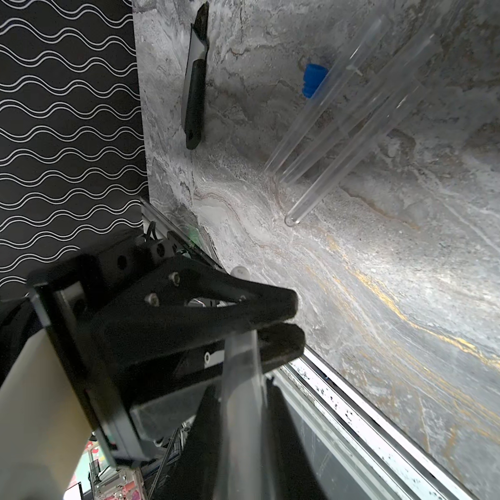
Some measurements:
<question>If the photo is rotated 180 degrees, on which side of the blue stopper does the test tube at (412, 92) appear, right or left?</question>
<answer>Left.</answer>
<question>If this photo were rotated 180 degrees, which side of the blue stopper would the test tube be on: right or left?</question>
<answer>Left.</answer>
